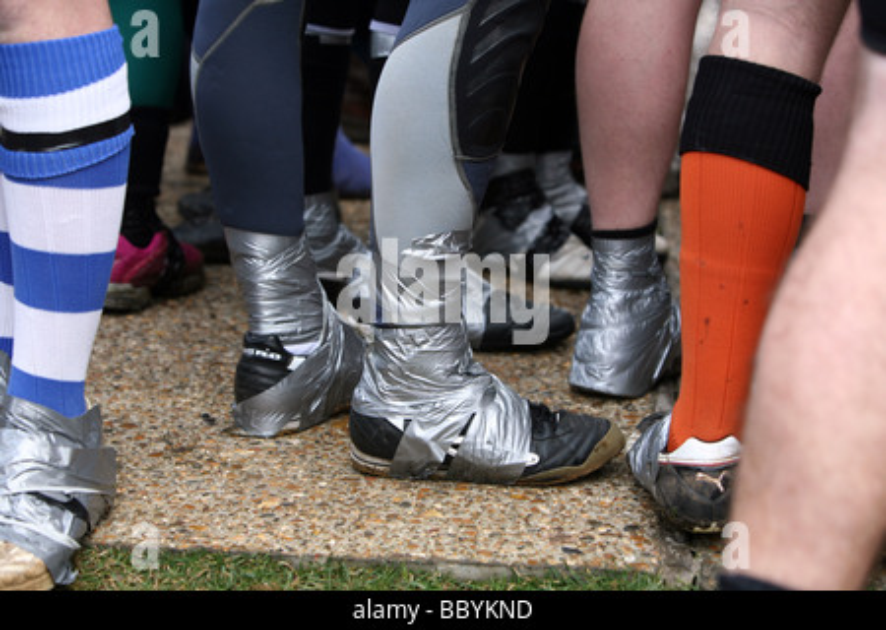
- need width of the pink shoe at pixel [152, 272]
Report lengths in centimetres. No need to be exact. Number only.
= 10
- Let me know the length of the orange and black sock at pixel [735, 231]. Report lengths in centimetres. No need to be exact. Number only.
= 35
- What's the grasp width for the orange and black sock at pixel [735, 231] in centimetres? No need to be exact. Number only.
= 10
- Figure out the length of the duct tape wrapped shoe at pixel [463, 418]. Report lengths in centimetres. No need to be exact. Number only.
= 27
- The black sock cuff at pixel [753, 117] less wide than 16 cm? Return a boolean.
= True
